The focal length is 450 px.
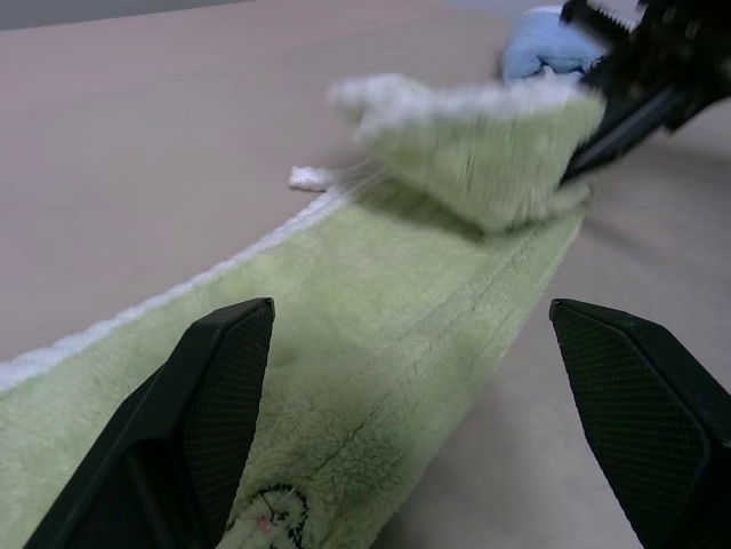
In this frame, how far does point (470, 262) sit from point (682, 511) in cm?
15.7

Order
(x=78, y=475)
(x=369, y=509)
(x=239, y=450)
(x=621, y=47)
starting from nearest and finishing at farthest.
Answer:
(x=78, y=475), (x=239, y=450), (x=369, y=509), (x=621, y=47)

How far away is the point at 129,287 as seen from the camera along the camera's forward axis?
0.609 ft

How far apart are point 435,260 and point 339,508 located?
120 millimetres

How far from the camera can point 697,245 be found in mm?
254

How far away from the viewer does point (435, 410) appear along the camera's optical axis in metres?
0.16

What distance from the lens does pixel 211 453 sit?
6.8 cm

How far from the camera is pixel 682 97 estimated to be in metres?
0.17

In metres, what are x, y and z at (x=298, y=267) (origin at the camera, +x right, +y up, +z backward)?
(-0.030, 0.004, -0.202)

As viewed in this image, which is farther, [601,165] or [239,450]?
[601,165]

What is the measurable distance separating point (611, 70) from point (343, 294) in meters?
0.14

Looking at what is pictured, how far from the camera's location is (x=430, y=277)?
20.5cm

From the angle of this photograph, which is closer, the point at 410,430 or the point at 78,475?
the point at 78,475

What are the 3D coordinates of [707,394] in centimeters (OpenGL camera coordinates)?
(4.8, -1.7, -6.3)

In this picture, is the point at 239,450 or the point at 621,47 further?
the point at 621,47

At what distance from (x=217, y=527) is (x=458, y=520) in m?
0.09

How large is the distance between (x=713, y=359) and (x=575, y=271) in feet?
0.22

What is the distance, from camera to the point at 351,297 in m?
0.19

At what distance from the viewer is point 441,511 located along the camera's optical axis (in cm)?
13.4

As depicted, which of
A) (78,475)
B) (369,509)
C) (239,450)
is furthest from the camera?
(369,509)

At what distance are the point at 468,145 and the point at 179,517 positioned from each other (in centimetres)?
16.3

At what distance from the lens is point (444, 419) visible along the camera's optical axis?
0.16 meters

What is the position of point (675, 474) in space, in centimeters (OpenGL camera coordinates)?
(4.4, -2.8, -6.3)
